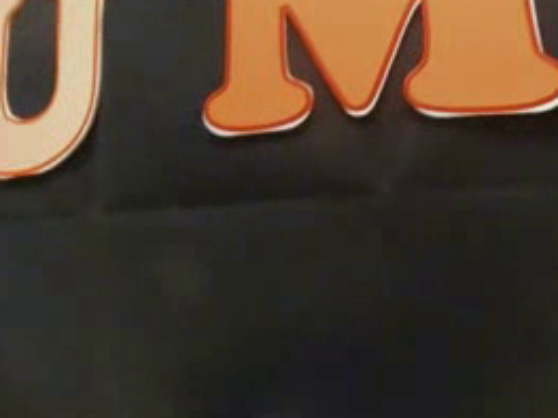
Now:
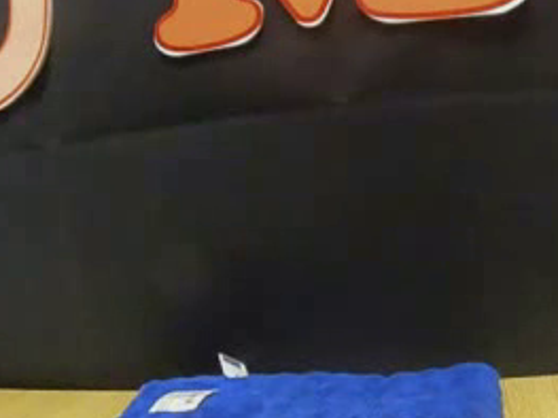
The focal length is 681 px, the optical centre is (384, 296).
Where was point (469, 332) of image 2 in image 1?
[493, 413]
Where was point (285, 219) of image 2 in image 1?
[323, 299]
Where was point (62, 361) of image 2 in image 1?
out of view
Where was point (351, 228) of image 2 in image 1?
[387, 310]
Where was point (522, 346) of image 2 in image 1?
out of view
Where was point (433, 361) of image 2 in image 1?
out of view
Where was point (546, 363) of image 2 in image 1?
out of view
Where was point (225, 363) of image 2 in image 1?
out of view
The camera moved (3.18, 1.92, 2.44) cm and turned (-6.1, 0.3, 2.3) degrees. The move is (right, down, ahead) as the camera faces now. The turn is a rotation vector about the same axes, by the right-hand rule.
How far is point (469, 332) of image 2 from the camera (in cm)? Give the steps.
Same point in image 1: (493, 413)
Lens distortion: too large to triangulate
Depth ≈ 66.2 cm
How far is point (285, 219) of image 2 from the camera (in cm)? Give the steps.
Same point in image 1: (323, 299)
Lens distortion: too large to triangulate
Depth ≈ 66.9 cm
